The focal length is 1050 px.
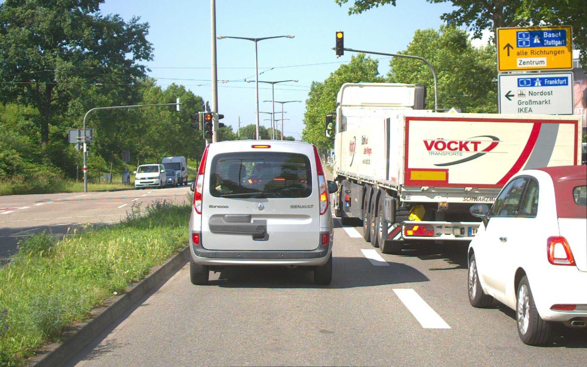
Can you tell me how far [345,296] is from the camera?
469 inches

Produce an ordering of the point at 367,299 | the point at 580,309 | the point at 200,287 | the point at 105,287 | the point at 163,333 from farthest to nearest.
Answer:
the point at 200,287 → the point at 367,299 → the point at 105,287 → the point at 163,333 → the point at 580,309

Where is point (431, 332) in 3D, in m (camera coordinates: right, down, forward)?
(1.25, 1.35, 9.36)

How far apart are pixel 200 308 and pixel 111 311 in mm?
1597

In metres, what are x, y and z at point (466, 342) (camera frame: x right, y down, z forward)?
(1.48, 1.37, 8.86)

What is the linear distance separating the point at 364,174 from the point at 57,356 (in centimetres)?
1489

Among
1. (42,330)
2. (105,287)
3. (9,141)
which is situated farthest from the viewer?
(9,141)

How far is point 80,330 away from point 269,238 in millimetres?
4001

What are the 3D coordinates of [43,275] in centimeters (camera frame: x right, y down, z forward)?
(-280, 108, 1183)

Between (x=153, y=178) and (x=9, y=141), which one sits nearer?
(x=9, y=141)

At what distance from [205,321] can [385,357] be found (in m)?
2.34

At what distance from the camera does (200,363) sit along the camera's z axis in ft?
26.1

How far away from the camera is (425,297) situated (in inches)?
466

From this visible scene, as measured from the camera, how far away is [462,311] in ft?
35.4

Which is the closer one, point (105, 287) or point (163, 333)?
point (163, 333)

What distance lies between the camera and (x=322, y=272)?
12776 mm

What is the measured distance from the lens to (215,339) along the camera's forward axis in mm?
8919

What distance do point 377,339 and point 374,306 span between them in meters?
2.10

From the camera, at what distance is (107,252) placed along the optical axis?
1402 centimetres

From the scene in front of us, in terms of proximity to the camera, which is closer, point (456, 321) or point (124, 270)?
point (456, 321)

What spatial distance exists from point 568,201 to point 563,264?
595mm

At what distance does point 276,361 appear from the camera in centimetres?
803

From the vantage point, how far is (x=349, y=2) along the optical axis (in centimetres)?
2988
